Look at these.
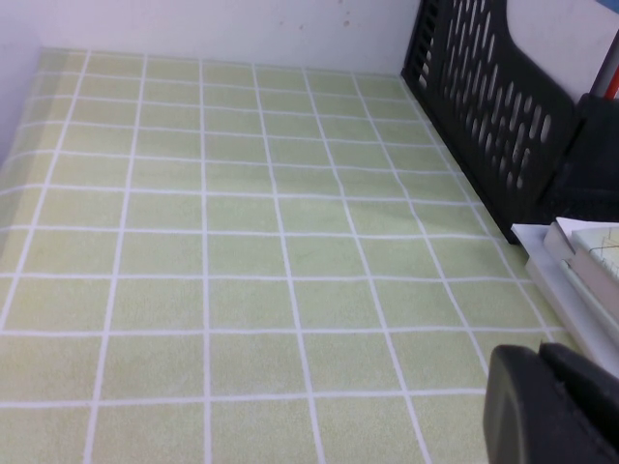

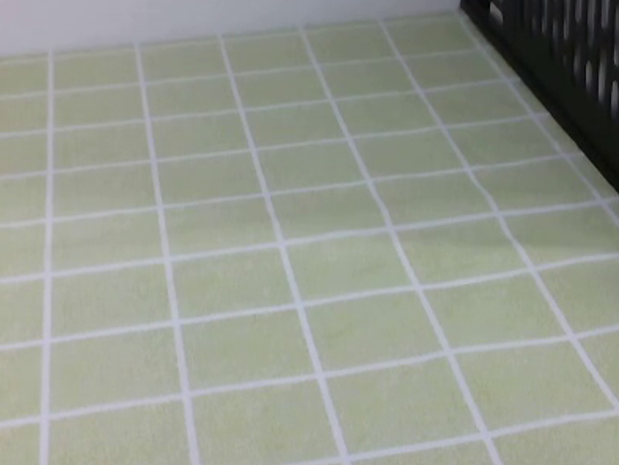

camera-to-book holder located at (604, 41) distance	449 mm
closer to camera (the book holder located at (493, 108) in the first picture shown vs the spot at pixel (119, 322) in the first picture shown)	the spot at pixel (119, 322) in the first picture shown
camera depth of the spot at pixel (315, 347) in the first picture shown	311 mm
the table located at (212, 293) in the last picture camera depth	387 mm
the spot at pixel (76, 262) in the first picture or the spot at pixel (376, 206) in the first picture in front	the spot at pixel (76, 262) in the first picture
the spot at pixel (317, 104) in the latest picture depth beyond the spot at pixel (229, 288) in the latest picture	127 mm
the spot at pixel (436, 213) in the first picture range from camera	428 mm
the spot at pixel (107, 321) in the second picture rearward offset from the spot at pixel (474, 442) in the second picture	52 mm
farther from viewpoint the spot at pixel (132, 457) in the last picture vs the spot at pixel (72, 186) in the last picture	the spot at pixel (72, 186) in the last picture
